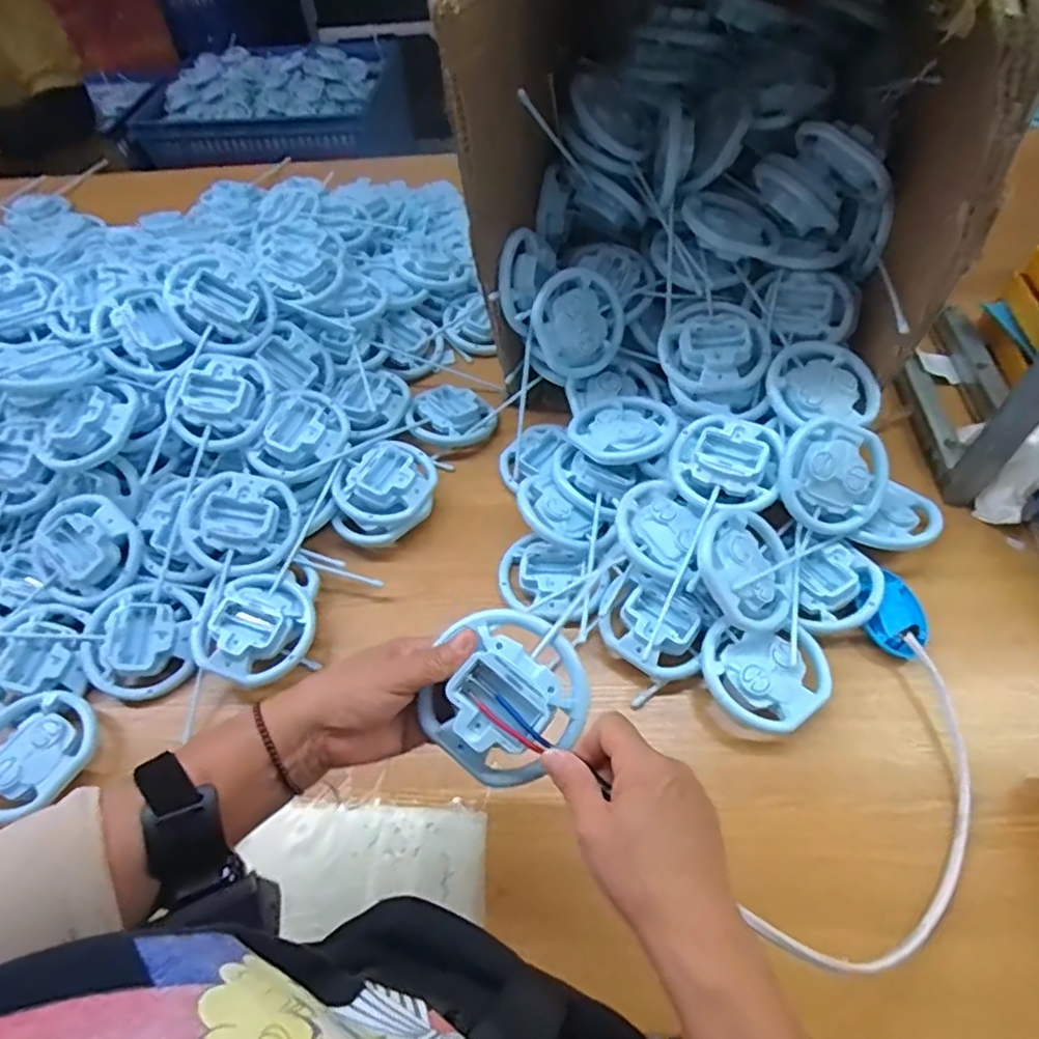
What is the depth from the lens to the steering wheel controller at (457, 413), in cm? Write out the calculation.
Edge pixels: (406, 418), (498, 418)
True size across the view ≈ 10.3 cm
Size in pixels = 498 − 406 = 92 px
Focal length ≈ 640 px
Distance = focal length × true size ÷ size in pixels = 640 × 10.3 ÷ 92 = 71.7 cm
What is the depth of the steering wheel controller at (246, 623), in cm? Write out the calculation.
Edge pixels: (192, 630), (316, 630)
True size across the view ≈ 11.1 cm
Size in pixels = 316 − 192 = 124 px
Distance = focal length × true size ÷ size in pixels = 640 × 11.1 ÷ 124 = 57.3 cm
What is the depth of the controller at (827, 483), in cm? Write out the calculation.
Edge pixels: (834, 419), (834, 535)
True size across the view ≈ 10.1 cm
Size in pixels = 535 − 419 = 116 px
Distance = focal length × true size ÷ size in pixels = 640 × 10.1 ÷ 116 = 55.7 cm
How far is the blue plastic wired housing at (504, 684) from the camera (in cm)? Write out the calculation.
Edge pixels: (502, 608), (502, 788)
True size across the view ≈ 11.0 cm
Size in pixels = 788 − 608 = 180 px
Distance = focal length × true size ÷ size in pixels = 640 × 11.0 ÷ 180 = 39.1 cm
